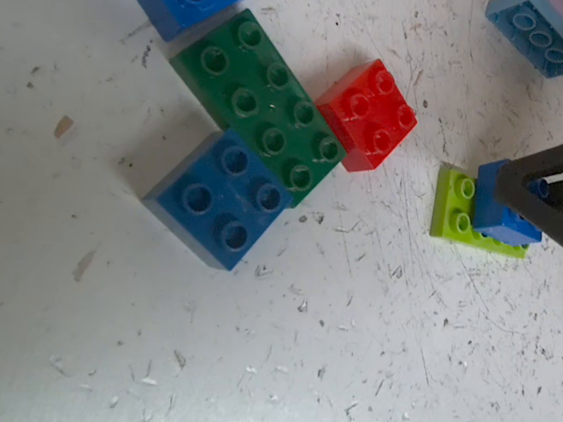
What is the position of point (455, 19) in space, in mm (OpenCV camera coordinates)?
(89, -93, 250)

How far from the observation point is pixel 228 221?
17.9 centimetres

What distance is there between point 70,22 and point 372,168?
0.11 m

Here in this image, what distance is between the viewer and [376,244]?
22.8 cm

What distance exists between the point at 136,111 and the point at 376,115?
8.3cm

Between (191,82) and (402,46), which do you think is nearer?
(191,82)

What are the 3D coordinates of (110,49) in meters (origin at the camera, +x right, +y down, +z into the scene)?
(-0.051, -0.049, 0.185)

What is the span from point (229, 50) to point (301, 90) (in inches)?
1.13

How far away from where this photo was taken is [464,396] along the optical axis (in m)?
0.25

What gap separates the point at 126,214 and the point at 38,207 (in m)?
0.02

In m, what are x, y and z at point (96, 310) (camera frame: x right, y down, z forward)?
(-0.052, 0.027, 0.185)

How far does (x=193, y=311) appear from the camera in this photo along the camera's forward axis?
19.7cm

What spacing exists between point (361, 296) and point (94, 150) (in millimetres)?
110

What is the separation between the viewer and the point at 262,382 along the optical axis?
0.679 feet

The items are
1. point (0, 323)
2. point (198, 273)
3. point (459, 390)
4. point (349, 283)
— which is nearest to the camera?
point (0, 323)

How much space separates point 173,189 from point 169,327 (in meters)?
0.05

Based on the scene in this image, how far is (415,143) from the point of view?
0.781ft

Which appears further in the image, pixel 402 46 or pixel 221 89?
pixel 402 46

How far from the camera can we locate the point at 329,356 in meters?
0.22

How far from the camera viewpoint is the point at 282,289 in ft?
0.69

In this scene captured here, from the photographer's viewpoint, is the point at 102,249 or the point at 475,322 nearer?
the point at 102,249

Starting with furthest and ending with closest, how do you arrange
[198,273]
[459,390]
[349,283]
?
[459,390] → [349,283] → [198,273]

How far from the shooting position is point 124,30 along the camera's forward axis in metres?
0.19
